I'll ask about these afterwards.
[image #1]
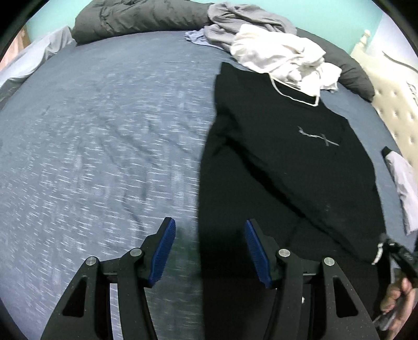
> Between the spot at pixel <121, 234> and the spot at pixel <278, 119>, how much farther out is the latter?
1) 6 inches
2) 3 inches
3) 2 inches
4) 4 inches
4
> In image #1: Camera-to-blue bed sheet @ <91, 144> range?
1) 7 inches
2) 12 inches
1
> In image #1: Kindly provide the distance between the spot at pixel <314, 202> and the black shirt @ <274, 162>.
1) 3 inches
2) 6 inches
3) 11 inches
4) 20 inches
1
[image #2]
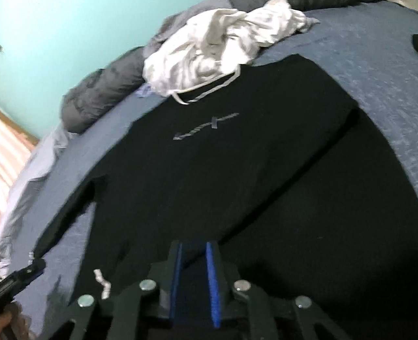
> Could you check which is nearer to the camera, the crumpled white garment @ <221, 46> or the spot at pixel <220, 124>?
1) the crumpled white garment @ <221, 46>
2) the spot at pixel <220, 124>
2
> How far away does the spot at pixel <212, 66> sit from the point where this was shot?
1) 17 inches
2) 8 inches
1
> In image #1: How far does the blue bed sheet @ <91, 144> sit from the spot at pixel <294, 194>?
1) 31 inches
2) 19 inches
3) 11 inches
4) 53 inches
3
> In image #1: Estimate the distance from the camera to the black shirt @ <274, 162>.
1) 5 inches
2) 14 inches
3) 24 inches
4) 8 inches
4
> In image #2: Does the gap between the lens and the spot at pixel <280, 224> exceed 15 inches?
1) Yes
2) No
2
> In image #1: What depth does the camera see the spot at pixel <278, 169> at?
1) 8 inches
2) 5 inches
1
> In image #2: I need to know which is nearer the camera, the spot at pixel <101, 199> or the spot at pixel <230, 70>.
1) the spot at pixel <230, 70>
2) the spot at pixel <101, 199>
2
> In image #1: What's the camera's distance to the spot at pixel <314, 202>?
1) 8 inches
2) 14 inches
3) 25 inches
1
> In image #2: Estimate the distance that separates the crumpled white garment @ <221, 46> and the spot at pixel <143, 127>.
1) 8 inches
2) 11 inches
2
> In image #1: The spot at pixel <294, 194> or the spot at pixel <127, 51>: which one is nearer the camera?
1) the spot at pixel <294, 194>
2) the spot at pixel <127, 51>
1
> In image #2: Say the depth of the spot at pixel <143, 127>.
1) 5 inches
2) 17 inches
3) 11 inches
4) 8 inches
2
